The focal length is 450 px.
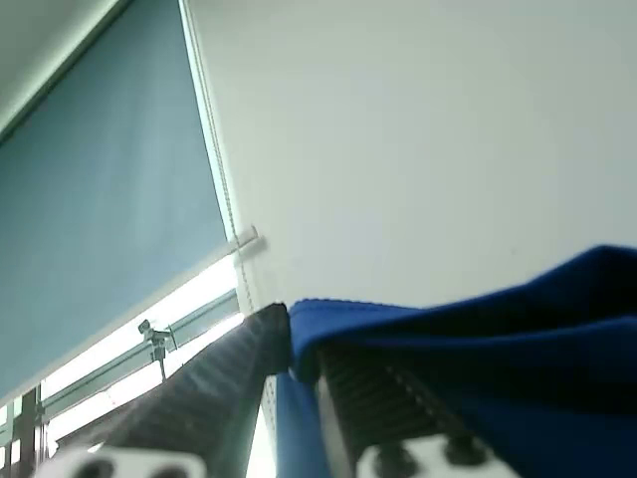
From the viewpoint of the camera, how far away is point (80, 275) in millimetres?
1356

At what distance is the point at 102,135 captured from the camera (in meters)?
1.547

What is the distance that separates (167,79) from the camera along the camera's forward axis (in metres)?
1.407

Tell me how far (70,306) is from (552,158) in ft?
4.280

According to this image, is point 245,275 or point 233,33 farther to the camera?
point 233,33

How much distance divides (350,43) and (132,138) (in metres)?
0.835

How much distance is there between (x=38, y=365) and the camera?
4.395 ft

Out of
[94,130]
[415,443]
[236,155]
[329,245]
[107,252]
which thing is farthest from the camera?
[94,130]

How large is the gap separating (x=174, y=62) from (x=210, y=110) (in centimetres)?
42.9

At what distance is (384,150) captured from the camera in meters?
0.783

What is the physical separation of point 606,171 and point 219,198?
2.390 ft

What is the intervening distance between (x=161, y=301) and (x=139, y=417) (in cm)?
100.4

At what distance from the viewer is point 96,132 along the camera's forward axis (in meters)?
1.582

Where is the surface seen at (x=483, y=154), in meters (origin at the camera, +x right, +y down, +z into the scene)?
(0.254, -0.130, 0.682)

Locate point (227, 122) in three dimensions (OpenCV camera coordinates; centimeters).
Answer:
(-20.5, -27.5, 105.0)

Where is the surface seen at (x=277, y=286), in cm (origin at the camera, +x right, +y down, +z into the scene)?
(-7.1, 8.4, 83.2)

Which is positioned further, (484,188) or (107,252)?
(107,252)

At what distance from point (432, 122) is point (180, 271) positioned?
67.7cm

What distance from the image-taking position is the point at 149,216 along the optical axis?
1.243m

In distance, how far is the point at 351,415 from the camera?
0.088 m

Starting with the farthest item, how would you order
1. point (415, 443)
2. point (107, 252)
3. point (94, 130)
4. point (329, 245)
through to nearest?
point (94, 130)
point (107, 252)
point (329, 245)
point (415, 443)

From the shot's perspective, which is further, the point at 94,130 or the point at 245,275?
the point at 94,130

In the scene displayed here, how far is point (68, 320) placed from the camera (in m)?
1.319
